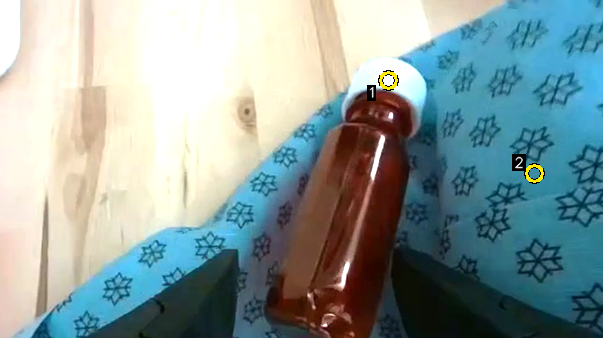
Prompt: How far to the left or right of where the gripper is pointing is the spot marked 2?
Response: 0.052 metres to the right

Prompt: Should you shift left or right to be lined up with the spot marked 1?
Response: right

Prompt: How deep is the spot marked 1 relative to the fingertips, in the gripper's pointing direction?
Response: about 0.045 metres

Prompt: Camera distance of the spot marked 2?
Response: about 0.095 metres

